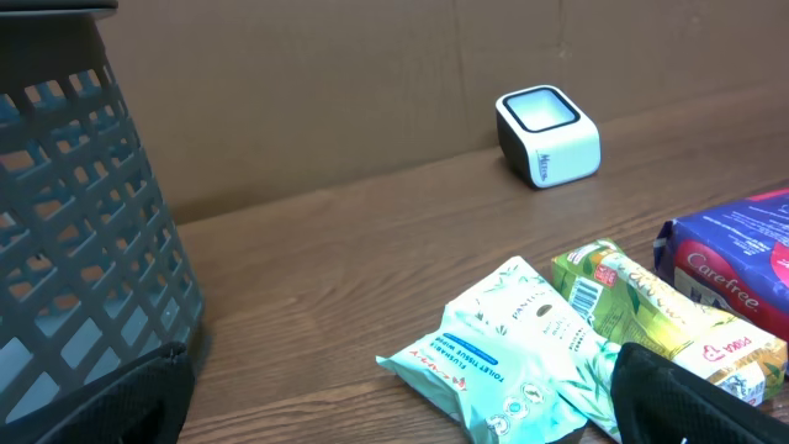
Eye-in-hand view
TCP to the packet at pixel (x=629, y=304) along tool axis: 13.6 centimeters.
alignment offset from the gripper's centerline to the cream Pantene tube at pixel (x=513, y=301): 8.7 centimeters to the right; 10.8 centimeters down.
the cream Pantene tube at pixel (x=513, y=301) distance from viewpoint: 29.3 centimeters.
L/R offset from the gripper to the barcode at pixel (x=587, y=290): 13.8 centimeters to the right.
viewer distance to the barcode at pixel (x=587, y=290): 28.6 centimeters.
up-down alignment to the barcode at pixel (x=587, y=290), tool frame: 9.7 centimeters down.
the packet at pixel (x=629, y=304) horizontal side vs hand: Right.
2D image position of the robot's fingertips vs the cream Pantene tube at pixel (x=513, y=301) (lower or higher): Lower.
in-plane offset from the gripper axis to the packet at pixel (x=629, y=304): 15.0 centimeters to the right; 8.7 centimeters down.
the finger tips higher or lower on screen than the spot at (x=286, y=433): Higher.
